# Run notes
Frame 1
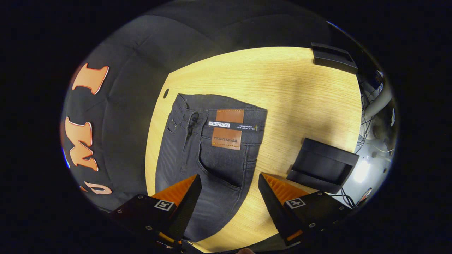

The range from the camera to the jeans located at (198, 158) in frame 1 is 0.23 m.
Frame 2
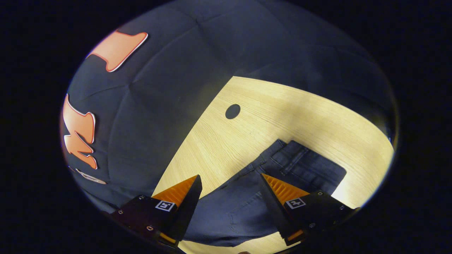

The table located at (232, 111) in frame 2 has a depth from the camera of 0.37 m.
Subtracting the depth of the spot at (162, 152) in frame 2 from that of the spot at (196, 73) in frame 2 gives -0.08 m.
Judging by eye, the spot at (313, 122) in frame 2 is 0.20 m from the camera.
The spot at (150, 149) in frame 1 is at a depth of 0.51 m.
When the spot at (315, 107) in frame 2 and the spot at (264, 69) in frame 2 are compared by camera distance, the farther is the spot at (264, 69) in frame 2.
